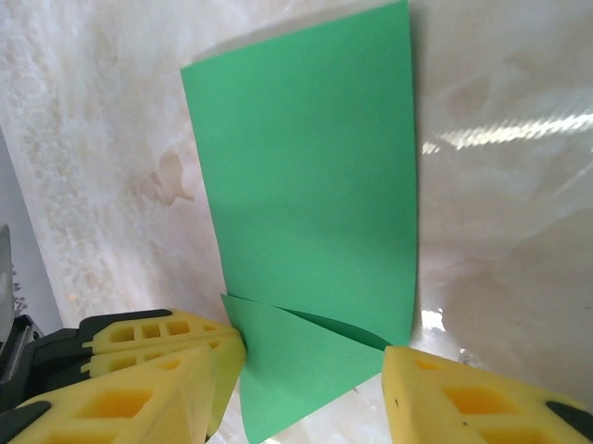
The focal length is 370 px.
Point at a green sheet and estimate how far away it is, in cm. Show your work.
Pixel: (301, 115)
Edges: (293, 33), (356, 383)
Span in the image = √((356 − 293)² + (383 − 33)²) = 356 px
Physical span ≈ 11.6 cm
Depth = focal length × physical span / span in the image = 370 × 11.6 / 356 = 12.1 cm
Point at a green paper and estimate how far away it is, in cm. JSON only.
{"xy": [301, 363], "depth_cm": 14.6}
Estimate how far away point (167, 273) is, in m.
0.222
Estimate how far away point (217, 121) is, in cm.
14.6
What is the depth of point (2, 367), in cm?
14.4
